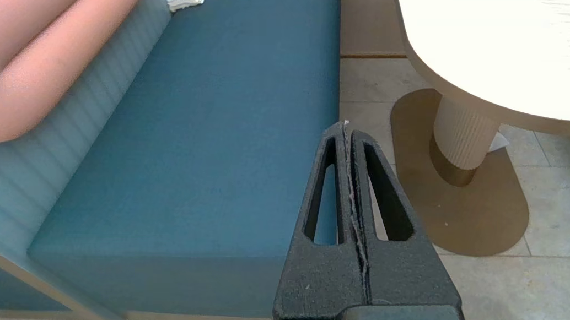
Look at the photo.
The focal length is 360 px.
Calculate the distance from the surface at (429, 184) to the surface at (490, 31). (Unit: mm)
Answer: 839
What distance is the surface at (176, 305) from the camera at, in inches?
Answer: 31.7
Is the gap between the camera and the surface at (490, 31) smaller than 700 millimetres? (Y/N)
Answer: Y
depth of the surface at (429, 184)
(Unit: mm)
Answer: 1169
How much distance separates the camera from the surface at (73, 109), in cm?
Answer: 72.5
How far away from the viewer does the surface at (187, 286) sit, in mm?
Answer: 695
